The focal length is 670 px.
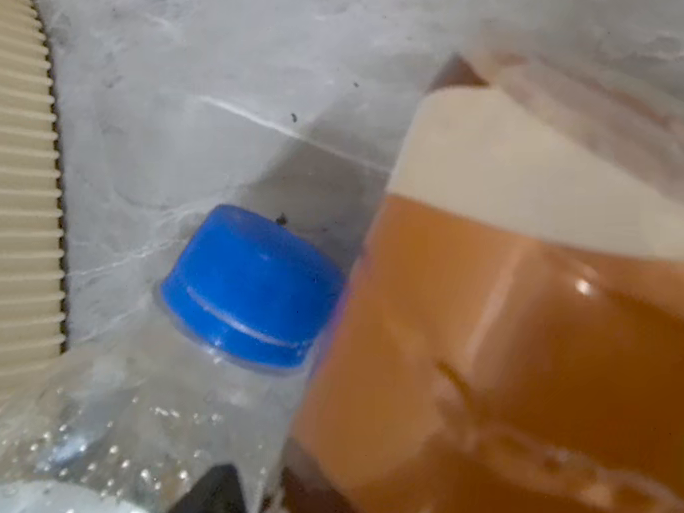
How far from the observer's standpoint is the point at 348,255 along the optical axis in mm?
154

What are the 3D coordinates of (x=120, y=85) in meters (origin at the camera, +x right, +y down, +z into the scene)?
(-0.058, -0.045, 0.200)

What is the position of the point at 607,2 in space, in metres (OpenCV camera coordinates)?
(0.050, -0.045, 0.117)

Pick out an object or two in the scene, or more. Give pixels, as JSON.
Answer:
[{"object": "brown-labelled clear plastic bottle", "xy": [549, 406]}]

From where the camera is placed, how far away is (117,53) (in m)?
0.20

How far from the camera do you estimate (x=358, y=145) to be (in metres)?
0.15

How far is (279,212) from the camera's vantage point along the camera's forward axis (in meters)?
0.17

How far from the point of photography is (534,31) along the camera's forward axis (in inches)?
4.96

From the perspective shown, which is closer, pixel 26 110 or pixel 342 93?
pixel 342 93

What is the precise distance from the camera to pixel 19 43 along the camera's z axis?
0.692ft

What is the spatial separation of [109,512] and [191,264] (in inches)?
1.62

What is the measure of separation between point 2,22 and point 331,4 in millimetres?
104

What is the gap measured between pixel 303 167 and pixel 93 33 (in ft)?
0.28

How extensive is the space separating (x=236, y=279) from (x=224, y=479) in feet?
0.12

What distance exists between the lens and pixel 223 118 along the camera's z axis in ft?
0.58

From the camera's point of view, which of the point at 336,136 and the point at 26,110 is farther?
the point at 26,110

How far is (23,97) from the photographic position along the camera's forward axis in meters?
0.21
